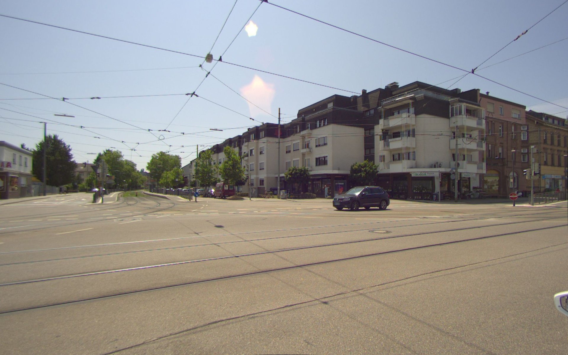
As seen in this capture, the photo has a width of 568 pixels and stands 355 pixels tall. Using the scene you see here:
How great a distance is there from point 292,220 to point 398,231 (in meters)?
4.21

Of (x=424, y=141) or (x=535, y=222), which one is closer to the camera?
(x=535, y=222)

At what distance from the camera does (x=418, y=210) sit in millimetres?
17069

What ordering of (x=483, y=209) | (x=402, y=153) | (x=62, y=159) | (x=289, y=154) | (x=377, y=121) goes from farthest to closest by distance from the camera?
(x=62, y=159)
(x=289, y=154)
(x=377, y=121)
(x=402, y=153)
(x=483, y=209)

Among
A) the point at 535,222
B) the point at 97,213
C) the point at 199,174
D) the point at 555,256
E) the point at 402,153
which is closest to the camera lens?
the point at 555,256

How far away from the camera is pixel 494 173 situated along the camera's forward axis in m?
41.9

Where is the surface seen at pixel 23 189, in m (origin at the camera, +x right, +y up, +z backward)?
(-40.63, -1.51, -45.13)

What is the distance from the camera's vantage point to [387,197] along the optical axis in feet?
70.7

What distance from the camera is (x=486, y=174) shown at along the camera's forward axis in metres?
42.0

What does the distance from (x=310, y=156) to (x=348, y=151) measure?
5.89 meters

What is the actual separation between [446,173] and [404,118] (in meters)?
9.45

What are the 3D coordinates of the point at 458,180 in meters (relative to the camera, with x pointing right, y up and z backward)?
(22.98, -0.09, -38.89)

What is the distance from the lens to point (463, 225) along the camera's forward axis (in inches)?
424

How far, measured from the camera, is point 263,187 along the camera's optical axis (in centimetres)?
4536

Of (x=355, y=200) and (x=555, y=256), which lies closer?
(x=555, y=256)

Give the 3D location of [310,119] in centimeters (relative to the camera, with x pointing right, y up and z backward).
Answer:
(371, 893, -4526)

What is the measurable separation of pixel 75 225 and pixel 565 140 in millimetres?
79640

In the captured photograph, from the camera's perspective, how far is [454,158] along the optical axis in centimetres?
3343

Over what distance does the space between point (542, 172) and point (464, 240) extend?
61098 mm

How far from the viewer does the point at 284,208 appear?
726 inches

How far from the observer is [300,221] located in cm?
1191

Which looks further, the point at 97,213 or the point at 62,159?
the point at 62,159

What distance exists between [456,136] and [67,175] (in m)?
90.0
